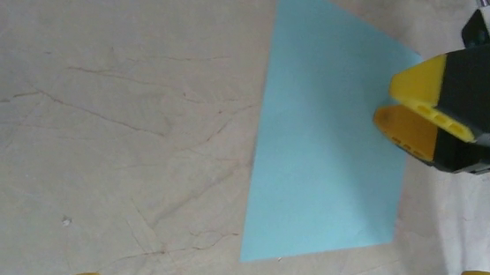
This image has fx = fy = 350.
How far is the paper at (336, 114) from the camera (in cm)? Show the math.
Real span ≈ 19.6 cm
Endpoints: (316, 251), (351, 14)
Apparent span = √((351 - 316)² + (251 - 14)²) = 240 px
Distance from the camera = focal length × real span / apparent span = 350 × 19.6 / 240 = 28.6 cm
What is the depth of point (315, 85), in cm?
26.3
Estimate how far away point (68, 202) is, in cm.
16.5
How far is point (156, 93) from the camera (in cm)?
18.6
